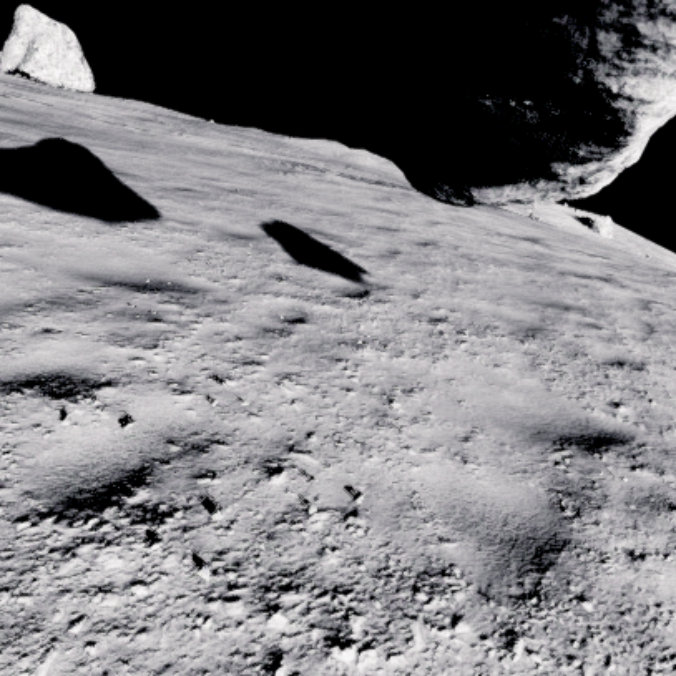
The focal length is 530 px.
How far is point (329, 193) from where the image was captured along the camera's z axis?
13.5 metres

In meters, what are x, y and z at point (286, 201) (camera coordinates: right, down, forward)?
(-1.07, -2.90, 11.25)

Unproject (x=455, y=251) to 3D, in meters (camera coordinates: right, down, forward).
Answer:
(2.32, -1.69, 10.22)

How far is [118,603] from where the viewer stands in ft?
7.01

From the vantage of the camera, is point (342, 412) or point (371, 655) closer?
point (371, 655)

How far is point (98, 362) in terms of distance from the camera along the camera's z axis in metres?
3.71

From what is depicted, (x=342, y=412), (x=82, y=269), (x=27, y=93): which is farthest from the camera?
(x=27, y=93)

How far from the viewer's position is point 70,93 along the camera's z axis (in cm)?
3677

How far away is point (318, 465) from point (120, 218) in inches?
205

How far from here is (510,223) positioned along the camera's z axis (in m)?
16.3

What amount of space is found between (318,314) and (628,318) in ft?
18.1

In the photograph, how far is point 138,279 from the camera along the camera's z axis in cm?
523

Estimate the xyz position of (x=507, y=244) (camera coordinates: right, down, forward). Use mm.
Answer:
(4010, -2203, 12285)

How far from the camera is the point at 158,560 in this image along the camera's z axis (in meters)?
2.36

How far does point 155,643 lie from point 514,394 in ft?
11.7

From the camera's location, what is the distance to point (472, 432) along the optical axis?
3927 mm

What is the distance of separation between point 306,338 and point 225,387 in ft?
4.10

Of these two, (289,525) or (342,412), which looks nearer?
(289,525)

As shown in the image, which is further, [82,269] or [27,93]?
[27,93]

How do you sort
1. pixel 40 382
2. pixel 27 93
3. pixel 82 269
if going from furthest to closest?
pixel 27 93
pixel 82 269
pixel 40 382

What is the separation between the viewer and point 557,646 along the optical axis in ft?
7.74

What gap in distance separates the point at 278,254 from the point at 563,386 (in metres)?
3.96

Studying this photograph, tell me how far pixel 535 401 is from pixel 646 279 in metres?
9.55
